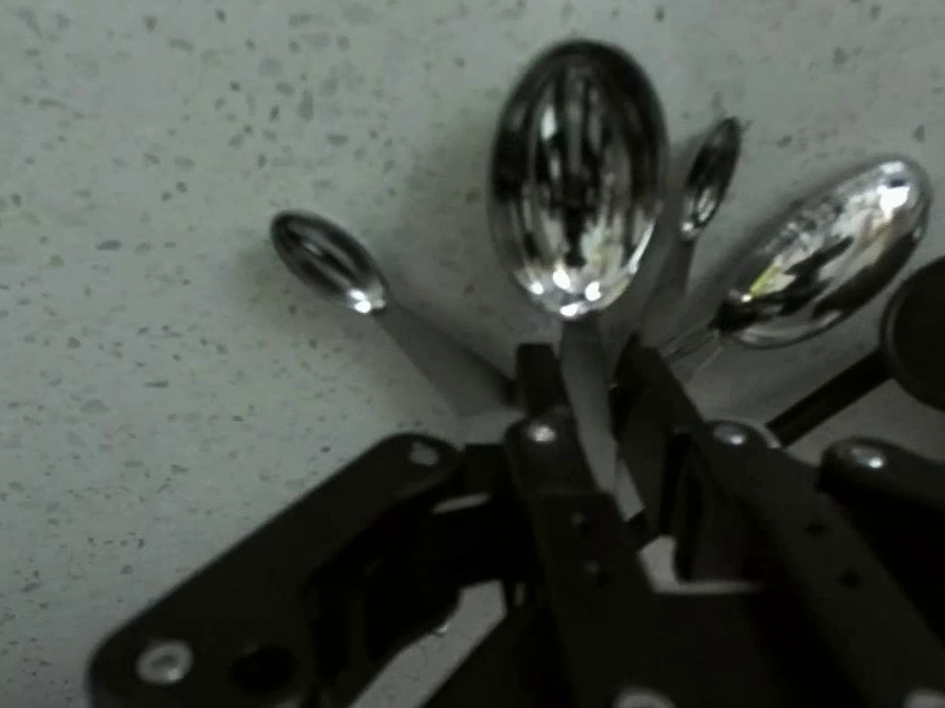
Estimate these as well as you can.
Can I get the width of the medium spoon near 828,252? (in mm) 23 mm
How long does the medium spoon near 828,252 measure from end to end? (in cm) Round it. 5 cm
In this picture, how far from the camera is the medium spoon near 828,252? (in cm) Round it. 15 cm
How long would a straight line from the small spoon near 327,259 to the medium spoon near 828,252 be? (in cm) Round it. 9 cm
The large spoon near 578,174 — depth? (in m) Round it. 0.13 m
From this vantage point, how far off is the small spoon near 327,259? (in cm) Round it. 14 cm
